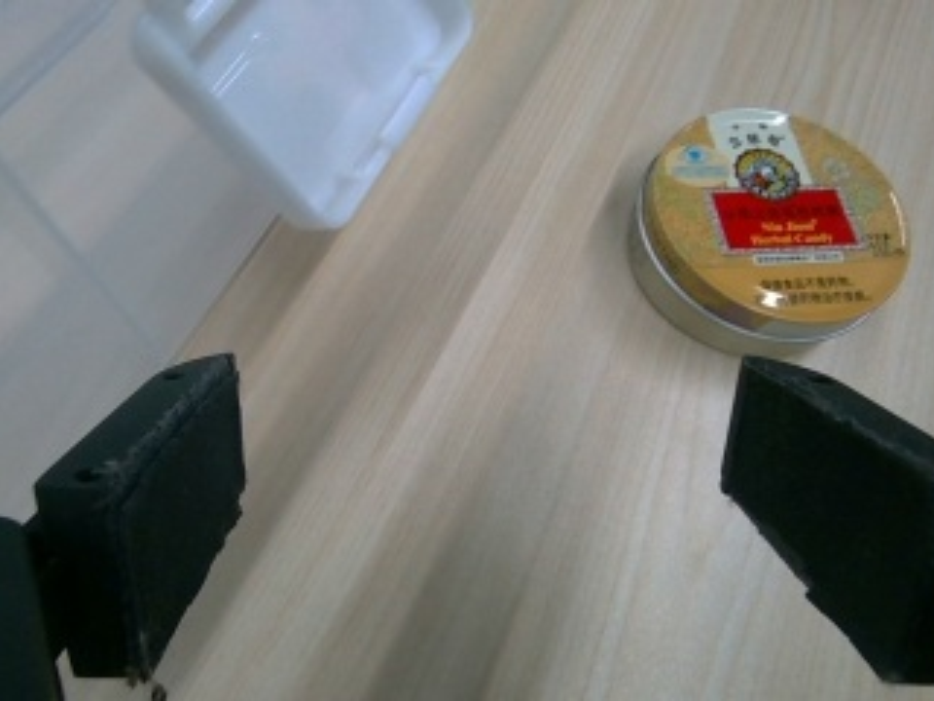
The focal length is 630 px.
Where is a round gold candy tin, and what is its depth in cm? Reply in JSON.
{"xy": [772, 246], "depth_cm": 16.4}
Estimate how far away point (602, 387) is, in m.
0.17
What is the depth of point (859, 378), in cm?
17.7
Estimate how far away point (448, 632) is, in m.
0.14
